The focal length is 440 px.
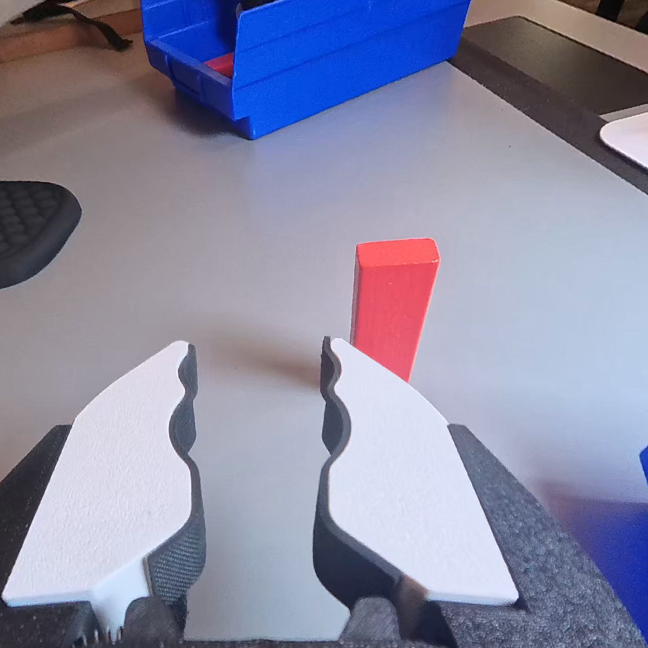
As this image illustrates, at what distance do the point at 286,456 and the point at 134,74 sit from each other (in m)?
0.582

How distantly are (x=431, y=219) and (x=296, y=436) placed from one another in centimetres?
20.3

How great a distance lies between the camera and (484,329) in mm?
272

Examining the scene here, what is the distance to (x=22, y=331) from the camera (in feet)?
0.892

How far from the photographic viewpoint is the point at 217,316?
281 mm

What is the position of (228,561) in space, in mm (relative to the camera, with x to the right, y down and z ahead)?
(-43, 106, 177)

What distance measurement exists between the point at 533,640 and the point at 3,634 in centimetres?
6.9

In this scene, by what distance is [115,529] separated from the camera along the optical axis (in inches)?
2.49

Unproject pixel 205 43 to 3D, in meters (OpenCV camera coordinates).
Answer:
(-0.146, -0.324, 0.543)

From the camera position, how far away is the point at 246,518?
7.53 inches

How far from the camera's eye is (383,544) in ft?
0.220

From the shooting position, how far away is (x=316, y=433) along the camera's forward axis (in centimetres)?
22.3

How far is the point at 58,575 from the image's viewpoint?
55mm

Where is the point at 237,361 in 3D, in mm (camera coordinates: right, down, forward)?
(-54, 25, 255)

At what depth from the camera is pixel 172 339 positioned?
0.878 ft
